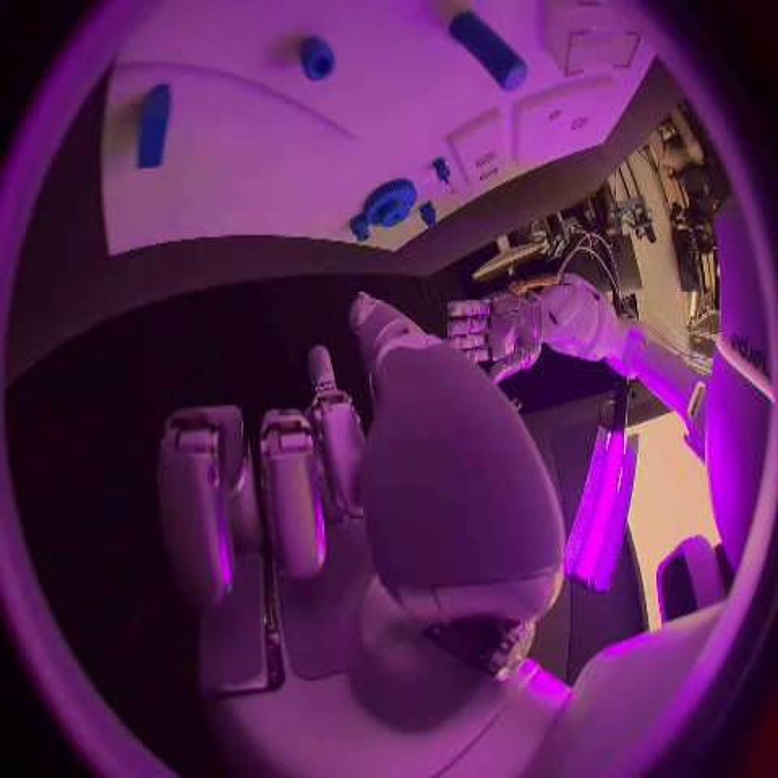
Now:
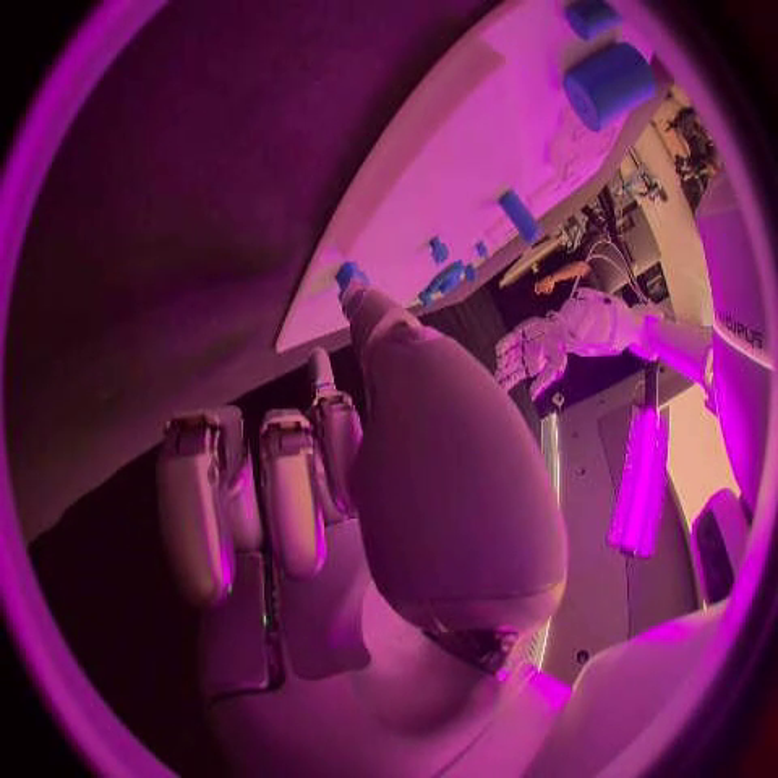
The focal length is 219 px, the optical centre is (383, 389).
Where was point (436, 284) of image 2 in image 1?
[373, 203]
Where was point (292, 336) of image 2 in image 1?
[133, 224]
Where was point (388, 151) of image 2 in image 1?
out of view
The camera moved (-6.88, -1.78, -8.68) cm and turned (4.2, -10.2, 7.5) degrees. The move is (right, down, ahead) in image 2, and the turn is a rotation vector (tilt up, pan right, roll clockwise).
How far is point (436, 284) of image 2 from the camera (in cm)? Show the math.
Match in image 1: (373, 203)
Lens distortion: too large to triangulate
Depth by eye: about 28.9 cm
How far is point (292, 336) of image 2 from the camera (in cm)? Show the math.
Match in image 1: (133, 224)
Lens distortion: too large to triangulate
Depth by eye: about 18.4 cm
